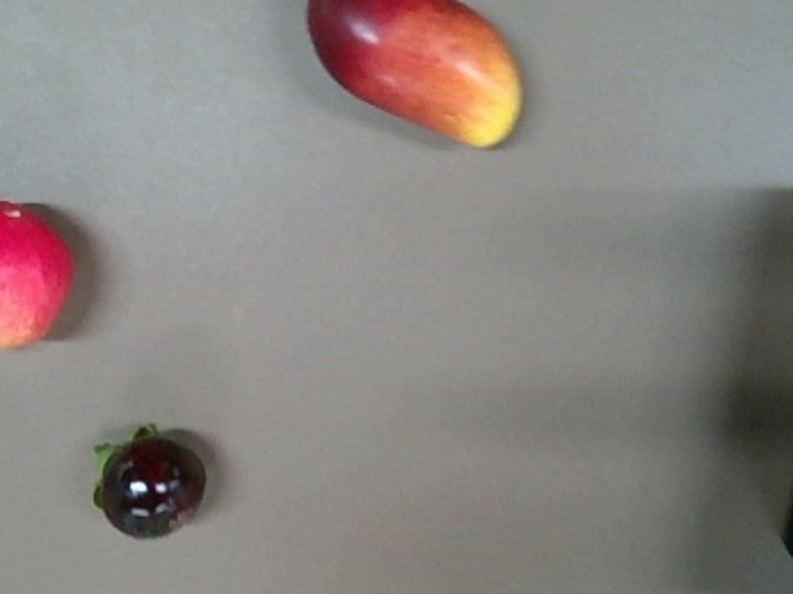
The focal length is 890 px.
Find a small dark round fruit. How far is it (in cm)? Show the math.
Position in the image: (149, 478)
Edges: (96, 506), (199, 461)
Size in the image = √((199 - 96)² + (506 - 461)²) = 112 px
Real size ≈ 6.3 cm
Depth = focal length × real size / size in the image = 890 × 6.3 / 112 = 50.1 cm
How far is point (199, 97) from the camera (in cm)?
49.2
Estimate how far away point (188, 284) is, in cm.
51.8
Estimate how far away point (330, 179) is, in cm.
50.1
